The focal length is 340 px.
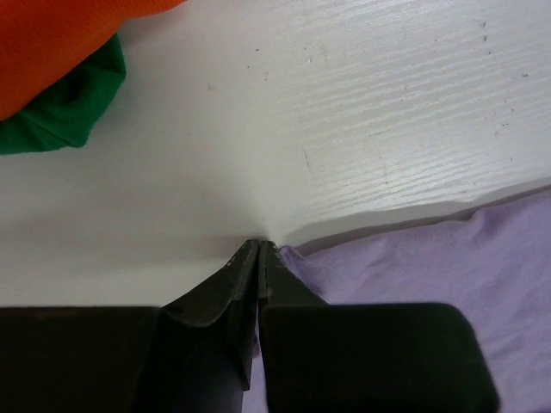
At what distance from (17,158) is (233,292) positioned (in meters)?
0.103

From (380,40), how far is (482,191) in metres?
0.082

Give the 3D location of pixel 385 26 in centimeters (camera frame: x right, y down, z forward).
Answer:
(4.1, -6.5, 11.6)

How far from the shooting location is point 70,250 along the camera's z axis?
0.478 feet

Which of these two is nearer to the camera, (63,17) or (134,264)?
(63,17)

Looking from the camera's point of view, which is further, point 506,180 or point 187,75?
point 506,180

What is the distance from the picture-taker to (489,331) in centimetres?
18.5

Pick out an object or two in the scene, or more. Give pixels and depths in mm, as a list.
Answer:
- green t-shirt (69, 112): 96 mm

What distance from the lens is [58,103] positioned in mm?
94

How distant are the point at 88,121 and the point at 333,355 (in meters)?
0.103

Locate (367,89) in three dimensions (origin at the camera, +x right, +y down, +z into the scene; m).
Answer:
(0.037, -0.046, 0.125)

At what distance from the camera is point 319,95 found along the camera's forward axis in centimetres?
12.5

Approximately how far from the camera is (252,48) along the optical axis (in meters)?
0.116

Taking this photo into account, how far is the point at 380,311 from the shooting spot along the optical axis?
0.033 metres

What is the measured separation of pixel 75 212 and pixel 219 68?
3.28 inches

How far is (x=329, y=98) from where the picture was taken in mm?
126

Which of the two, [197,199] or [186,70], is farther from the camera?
[197,199]

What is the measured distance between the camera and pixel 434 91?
0.128 m
